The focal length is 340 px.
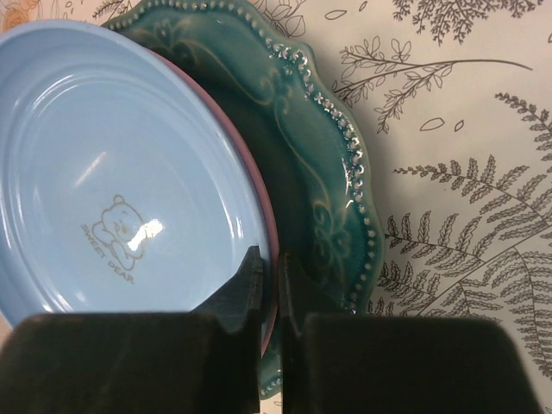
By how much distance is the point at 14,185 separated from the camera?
0.647 feet

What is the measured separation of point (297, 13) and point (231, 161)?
0.074 m

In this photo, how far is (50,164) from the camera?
0.186m

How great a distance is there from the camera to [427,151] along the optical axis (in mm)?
131

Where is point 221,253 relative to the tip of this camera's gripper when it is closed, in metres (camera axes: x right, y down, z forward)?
(-0.025, 0.001, 0.011)

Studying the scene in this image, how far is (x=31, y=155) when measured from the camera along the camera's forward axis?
0.615 feet

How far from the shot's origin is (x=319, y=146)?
0.425 feet

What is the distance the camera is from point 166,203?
0.167m

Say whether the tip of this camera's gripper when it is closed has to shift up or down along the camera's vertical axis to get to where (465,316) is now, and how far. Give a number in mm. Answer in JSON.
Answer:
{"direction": "down", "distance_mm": 24}

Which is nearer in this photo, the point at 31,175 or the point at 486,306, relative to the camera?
the point at 486,306

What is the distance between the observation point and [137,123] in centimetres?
15.7

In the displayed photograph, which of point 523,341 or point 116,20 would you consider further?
point 116,20

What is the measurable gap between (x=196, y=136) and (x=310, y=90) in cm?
5.2

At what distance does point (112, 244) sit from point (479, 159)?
18.2 centimetres

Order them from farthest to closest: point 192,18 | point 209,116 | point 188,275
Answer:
1. point 188,275
2. point 192,18
3. point 209,116

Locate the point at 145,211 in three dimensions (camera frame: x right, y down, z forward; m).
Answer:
(-0.067, 0.000, 0.174)

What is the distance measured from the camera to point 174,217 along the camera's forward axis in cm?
16.7

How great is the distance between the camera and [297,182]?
0.147 meters

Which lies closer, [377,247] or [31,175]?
[377,247]

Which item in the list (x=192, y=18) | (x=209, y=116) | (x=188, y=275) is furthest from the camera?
(x=188, y=275)

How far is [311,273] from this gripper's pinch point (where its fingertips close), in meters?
0.019

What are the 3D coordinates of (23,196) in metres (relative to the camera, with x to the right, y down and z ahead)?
(-0.150, -0.009, 0.199)

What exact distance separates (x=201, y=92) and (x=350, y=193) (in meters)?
0.068

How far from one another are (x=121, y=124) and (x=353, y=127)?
111 millimetres

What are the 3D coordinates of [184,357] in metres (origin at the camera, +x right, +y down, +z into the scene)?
(-0.009, 0.014, 0.032)

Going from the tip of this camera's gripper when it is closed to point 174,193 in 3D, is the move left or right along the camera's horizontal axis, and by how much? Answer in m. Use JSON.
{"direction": "left", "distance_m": 0.048}

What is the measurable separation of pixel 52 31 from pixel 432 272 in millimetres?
187
